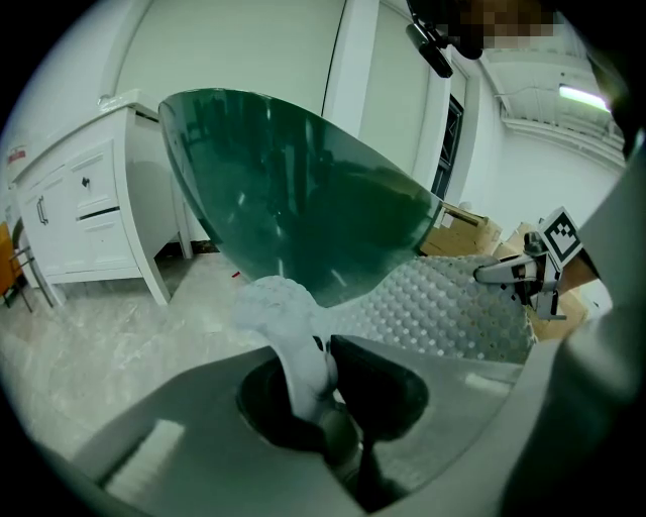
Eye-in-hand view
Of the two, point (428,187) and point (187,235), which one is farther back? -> point (428,187)
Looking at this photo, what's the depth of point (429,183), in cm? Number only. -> 113.2
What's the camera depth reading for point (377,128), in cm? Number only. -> 95.6
